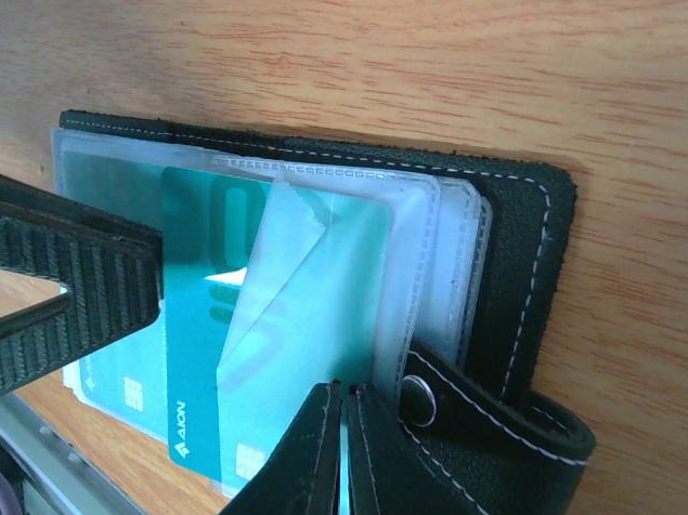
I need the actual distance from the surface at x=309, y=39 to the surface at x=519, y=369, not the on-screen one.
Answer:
approx. 7.9 centimetres
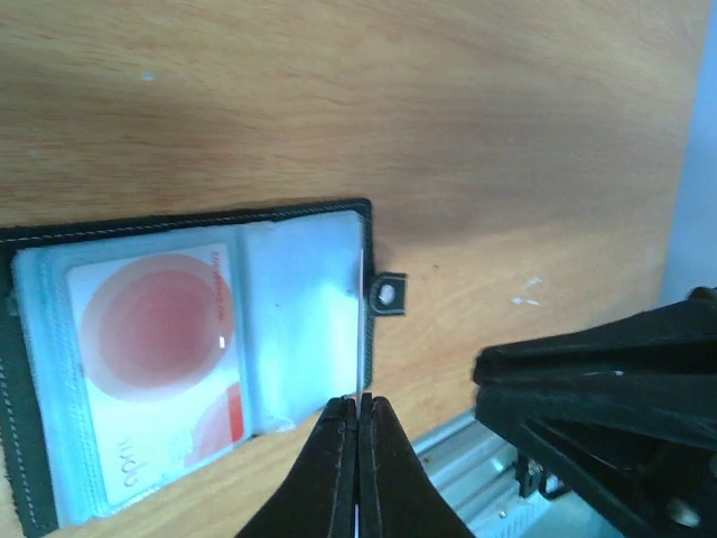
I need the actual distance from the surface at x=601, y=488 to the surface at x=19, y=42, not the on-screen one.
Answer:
approx. 21.4 centimetres
